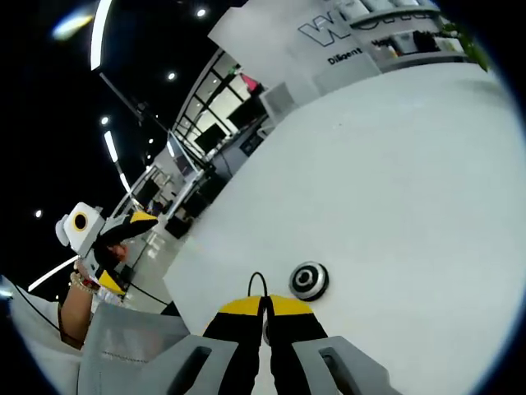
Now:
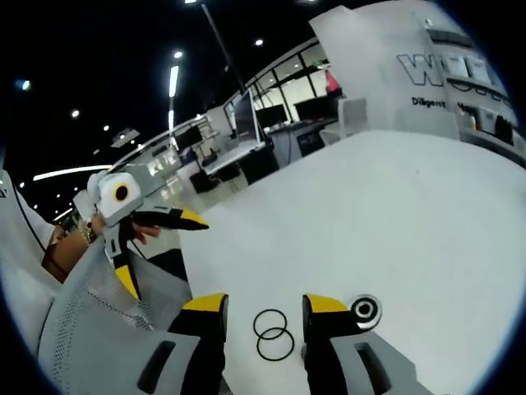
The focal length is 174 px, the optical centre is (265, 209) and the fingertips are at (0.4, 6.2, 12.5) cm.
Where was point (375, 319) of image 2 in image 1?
[318, 284]
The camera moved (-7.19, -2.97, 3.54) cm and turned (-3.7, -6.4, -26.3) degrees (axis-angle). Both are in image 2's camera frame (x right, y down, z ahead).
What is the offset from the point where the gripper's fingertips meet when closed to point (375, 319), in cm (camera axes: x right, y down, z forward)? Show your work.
In image 1: (318, 284)
Lens distortion: too large to triangulate
Depth by eye ≈ 12.2 cm
Right of the camera ≈ 11.1 cm
Down from the camera ≈ 11.0 cm
Offset = (right, down, depth) − fingertips = (11.1, 11.0, 12.2) − (0.4, 6.2, 12.5) = (10.7, 4.8, -0.3) cm
Would closing now pinch that exact spot? no
